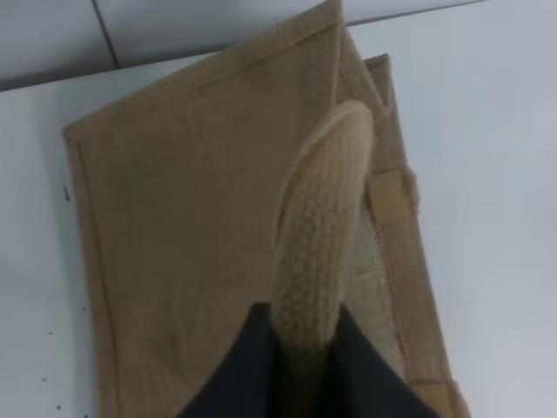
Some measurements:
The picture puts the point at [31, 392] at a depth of 34 centimetres.
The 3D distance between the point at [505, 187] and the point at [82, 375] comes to 31 centimetres.
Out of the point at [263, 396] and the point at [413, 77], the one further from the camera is the point at [413, 77].
